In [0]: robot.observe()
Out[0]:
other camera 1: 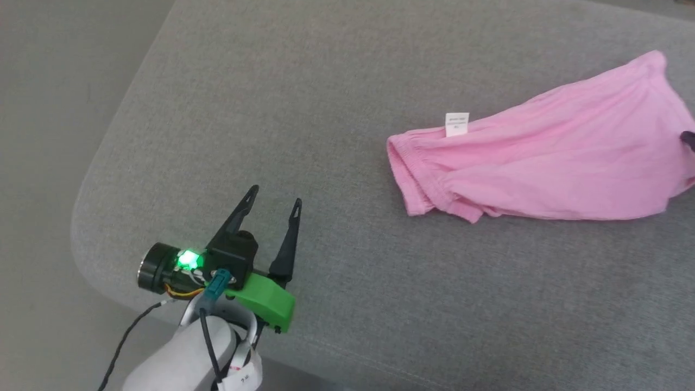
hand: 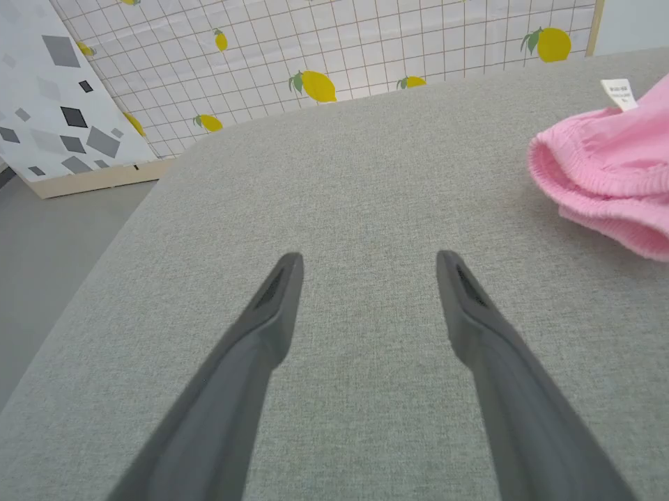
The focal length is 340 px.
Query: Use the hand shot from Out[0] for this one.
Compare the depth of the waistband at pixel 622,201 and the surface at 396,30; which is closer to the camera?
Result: the waistband at pixel 622,201
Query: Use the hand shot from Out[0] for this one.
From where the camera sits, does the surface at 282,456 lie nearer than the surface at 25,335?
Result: yes
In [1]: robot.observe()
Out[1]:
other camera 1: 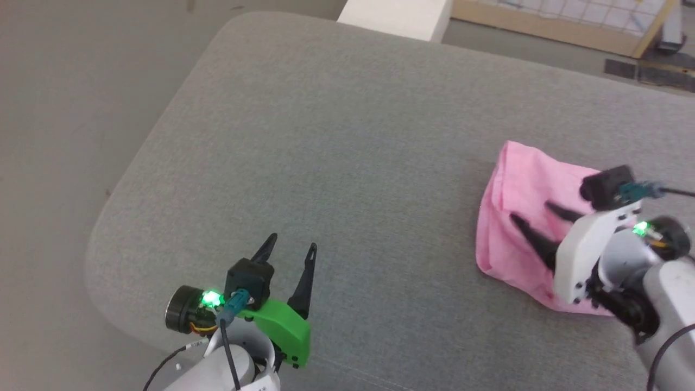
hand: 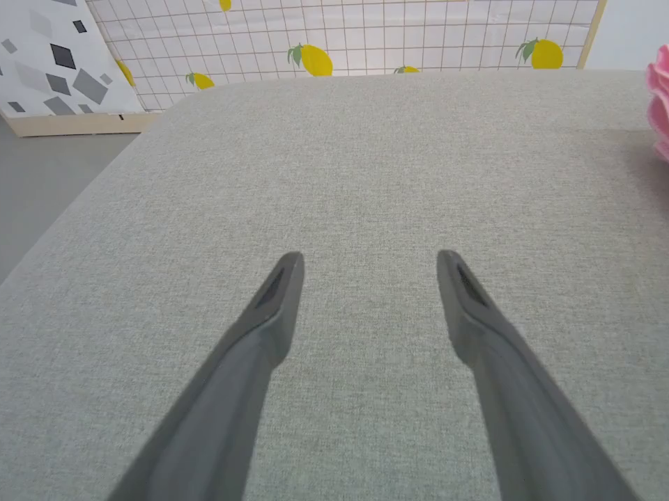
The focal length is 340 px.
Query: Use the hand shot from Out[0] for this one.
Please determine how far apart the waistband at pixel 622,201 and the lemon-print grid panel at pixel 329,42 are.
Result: roughly 82.4 cm
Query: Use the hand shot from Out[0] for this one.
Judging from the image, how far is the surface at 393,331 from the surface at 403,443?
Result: roughly 5.6 cm
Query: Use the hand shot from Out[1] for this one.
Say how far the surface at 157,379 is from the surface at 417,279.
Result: roughly 16.1 cm
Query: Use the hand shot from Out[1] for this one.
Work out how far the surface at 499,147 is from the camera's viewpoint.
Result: roughly 27.8 cm
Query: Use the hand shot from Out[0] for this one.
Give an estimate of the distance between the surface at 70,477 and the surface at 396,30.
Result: roughly 92.5 cm
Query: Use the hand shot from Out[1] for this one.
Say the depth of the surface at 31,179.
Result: roughly 107.3 cm
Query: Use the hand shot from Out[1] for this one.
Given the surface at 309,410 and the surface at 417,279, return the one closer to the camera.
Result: the surface at 309,410
